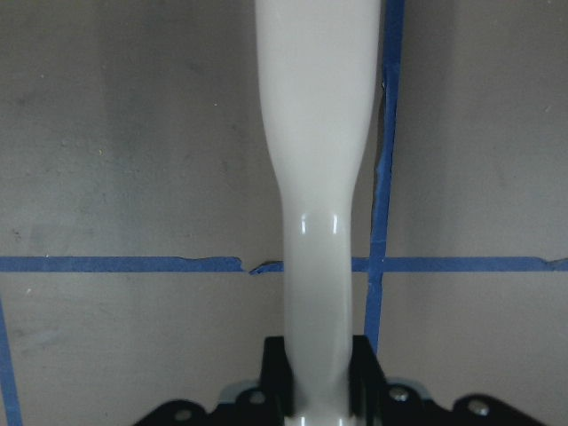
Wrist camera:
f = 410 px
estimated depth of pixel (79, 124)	22.8 centimeters.
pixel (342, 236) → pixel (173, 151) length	12.7 centimeters.
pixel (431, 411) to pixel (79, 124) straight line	21.9 centimeters.
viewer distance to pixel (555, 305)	26.7 centimeters.
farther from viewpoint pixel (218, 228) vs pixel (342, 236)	Pixel (218, 228).
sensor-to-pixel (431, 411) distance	10.8 centimeters.
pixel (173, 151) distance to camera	23.3 centimeters.
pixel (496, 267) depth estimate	25.9 centimeters.
